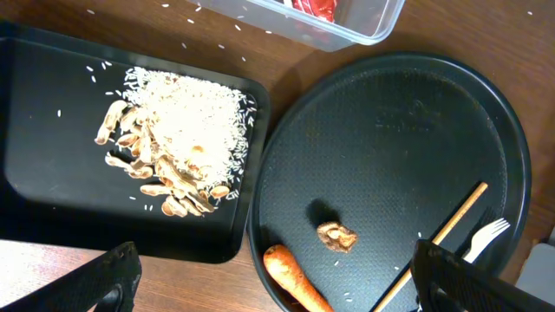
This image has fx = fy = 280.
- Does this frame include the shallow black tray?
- yes
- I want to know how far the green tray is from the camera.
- not in the image
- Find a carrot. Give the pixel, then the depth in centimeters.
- (295, 277), 31.4 centimetres
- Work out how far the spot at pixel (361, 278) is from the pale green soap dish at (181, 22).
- not in the image
